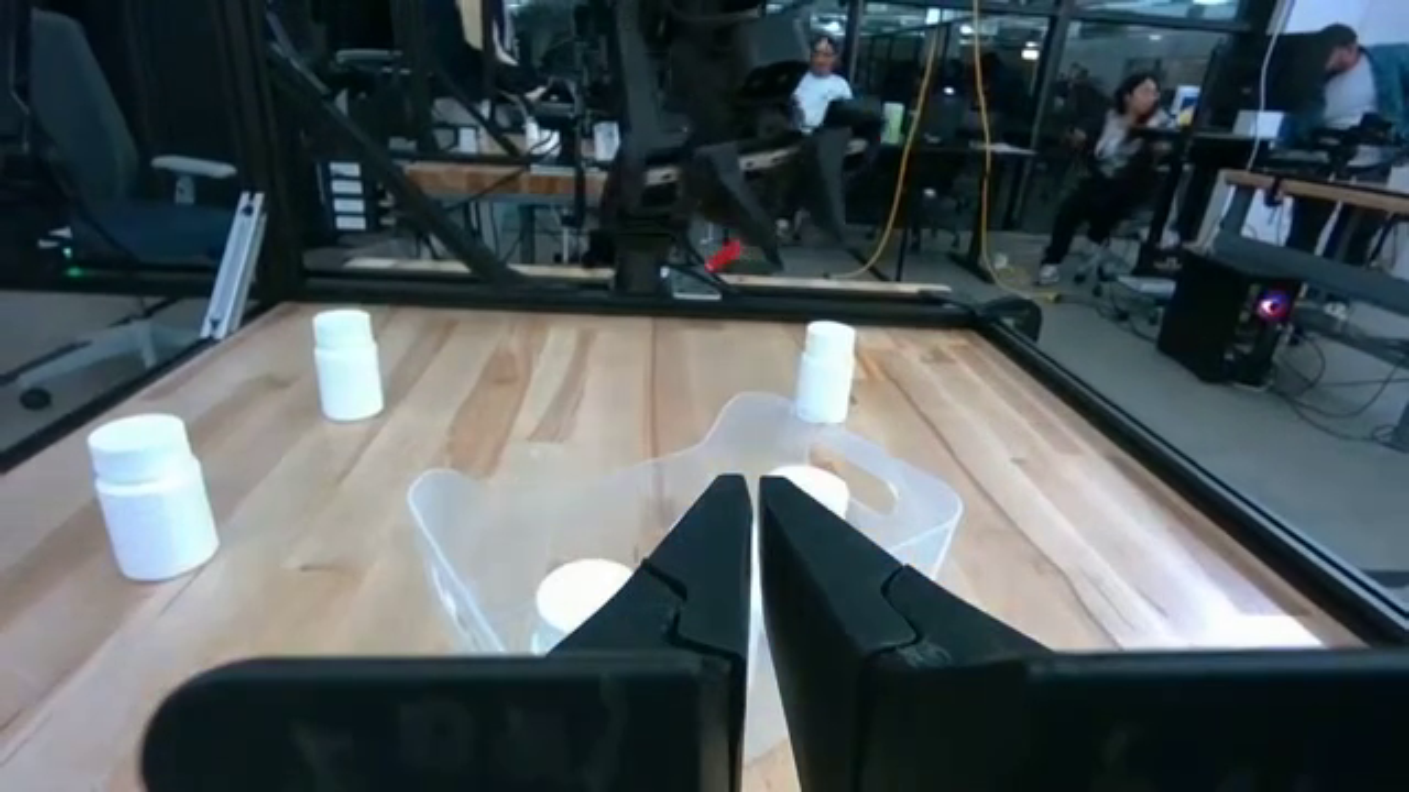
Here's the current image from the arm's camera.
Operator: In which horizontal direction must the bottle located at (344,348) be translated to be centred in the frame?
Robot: right
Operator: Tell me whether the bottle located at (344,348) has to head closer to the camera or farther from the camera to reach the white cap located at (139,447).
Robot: closer
